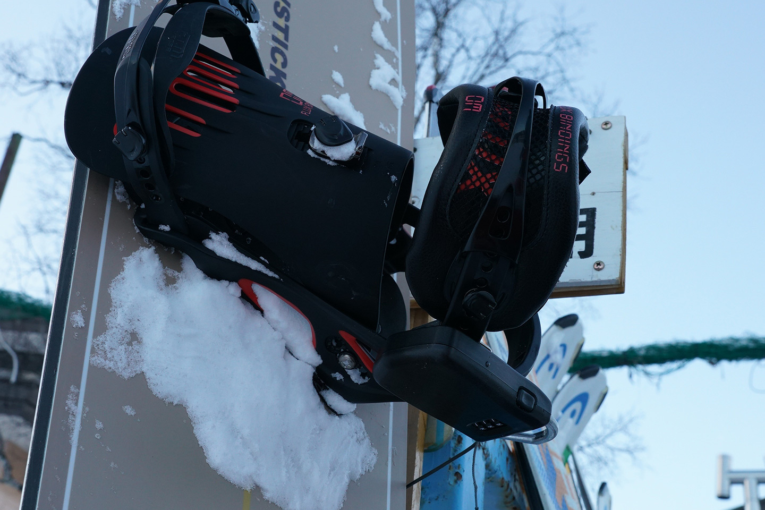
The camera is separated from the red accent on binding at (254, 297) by 87.6 centimeters.
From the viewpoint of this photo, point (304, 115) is 83.0 centimeters away.
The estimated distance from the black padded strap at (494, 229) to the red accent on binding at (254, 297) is 23.9 centimeters.
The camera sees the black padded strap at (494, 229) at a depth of 73.0 centimeters.
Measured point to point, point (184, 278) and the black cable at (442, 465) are 30.3 centimeters apart.
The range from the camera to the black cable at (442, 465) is 98.1 centimeters.
